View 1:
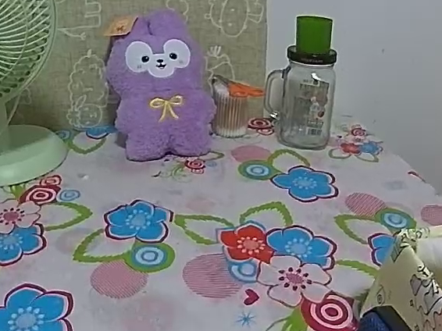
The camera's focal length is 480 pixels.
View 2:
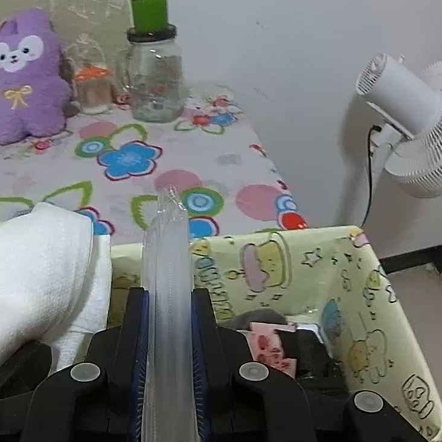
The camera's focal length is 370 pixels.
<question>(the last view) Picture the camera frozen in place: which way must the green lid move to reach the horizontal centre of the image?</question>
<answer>right</answer>
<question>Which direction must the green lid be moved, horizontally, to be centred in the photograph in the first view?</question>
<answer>left</answer>
